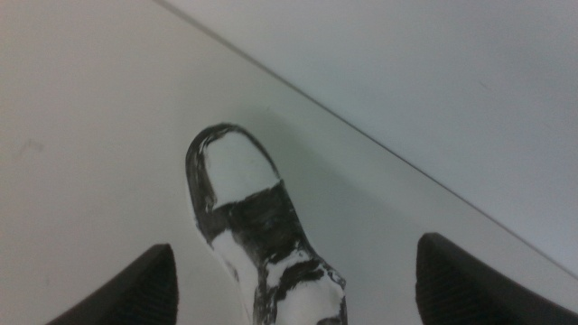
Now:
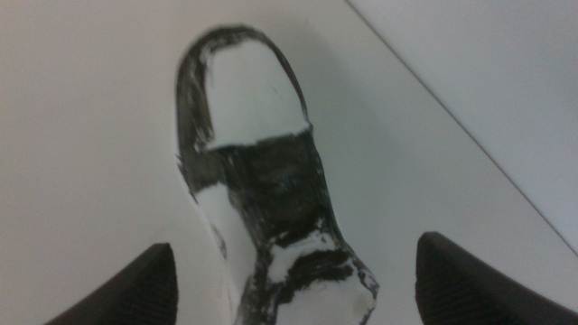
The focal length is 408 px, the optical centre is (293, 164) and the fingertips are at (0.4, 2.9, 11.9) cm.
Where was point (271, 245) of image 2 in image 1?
[266, 264]
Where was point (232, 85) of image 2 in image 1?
[223, 164]
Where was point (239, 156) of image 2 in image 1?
[236, 209]
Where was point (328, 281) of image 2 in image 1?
[308, 281]
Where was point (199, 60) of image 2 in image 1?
[199, 152]
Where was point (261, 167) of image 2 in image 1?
[251, 214]
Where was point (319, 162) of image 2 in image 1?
[290, 203]
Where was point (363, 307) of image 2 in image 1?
[337, 297]
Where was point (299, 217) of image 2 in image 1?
[282, 242]
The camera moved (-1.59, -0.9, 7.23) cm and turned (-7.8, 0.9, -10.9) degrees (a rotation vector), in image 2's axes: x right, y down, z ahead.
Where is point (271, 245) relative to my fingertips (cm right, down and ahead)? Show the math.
Same point in image 1: (266, 264)
Lens distortion: small
Corrected for the turn = (266, 264) rotated by (7.8, -0.9, 10.9) degrees = (247, 200)
Shift in y = 200 - 245 = -45 px
Pixels from centre = 200 - 164 = 36 px
Depth = (focal length * move down - pixels from centre * move ahead) / shift = (408 * (-0.9) - 36 * 7.23) / (-45) = (-367.2 - 260.28) / (-45) = -627.48 / (-45) = 13.9 cm
Right of the camera = (x - centre x) * depth / focal length = (271 - 293) * 13.9 / 408 = -0.7 cm
Down from the camera = (y - centre y) * depth / focal length = (245 - 164) * 13.9 / 408 = 2.8 cm
Offset = (right, down, depth) - fingertips = (-0.7, 2.8, 13.9) - (0.4, 2.9, 11.9) = (-1.1, -0.1, 2.0) cm
If I closed now, would that point be between the fingertips? no
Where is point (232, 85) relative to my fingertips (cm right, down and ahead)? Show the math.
Same point in image 1: (223, 164)
Lens distortion: small, but there's too little parallax to triangulate reliably
Estimated depth ~ 15.0 cm
Right of the camera = (x - centre x) * depth / focal length = (232 - 293) * 15.0 / 408 = -2.2 cm
Down from the camera = (y - centre y) * depth / focal length = (85 - 164) * 15.0 / 408 = -2.9 cm
Offset = (right, down, depth) - fingertips = (-2.2, -2.9, 15.0) - (0.4, 2.9, 11.9) = (-2.6, -5.8, 3.1) cm
If I closed now, would that point be between the fingertips? no
